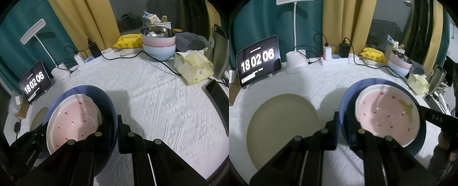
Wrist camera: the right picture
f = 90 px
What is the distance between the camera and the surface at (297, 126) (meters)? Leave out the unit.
0.158

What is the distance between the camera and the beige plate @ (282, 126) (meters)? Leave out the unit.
0.153

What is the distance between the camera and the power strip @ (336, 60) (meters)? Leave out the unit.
0.379

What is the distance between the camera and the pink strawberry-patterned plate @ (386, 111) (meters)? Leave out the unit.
0.167

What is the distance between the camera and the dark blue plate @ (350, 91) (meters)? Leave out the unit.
0.148

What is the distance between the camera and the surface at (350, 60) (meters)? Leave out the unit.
0.406

